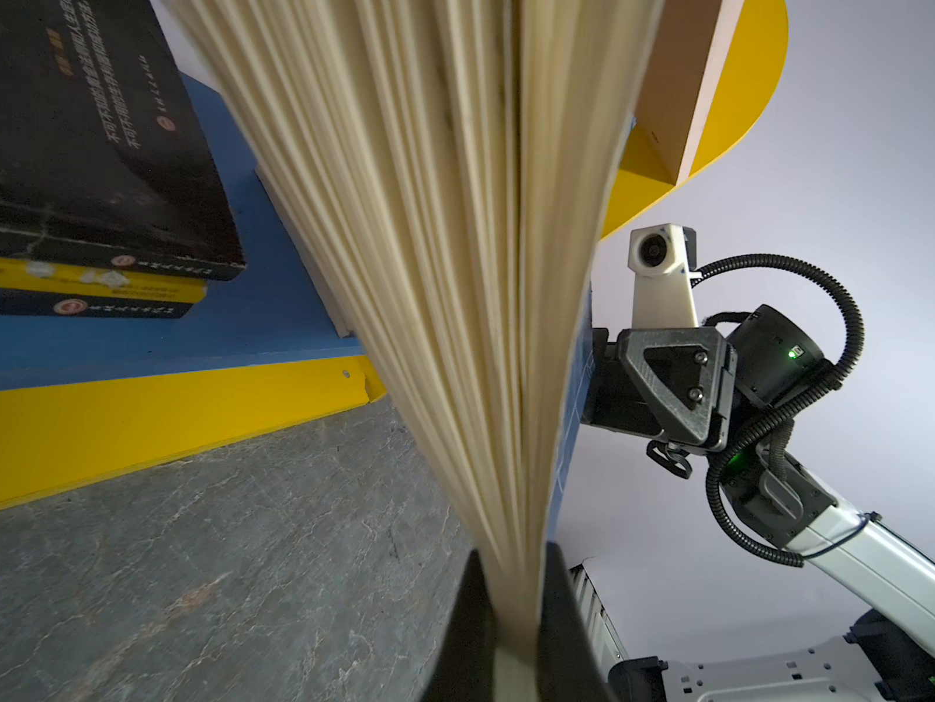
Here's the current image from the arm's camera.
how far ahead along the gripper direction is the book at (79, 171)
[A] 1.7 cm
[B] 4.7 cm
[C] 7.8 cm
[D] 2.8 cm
C

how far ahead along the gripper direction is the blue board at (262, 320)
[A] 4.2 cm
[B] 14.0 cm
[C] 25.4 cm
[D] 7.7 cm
B

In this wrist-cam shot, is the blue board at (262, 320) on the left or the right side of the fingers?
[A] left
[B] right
A

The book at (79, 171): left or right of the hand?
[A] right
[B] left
B

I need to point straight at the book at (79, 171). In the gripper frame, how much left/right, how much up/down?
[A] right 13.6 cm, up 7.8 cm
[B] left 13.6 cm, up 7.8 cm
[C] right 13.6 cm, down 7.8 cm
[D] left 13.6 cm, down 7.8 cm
B

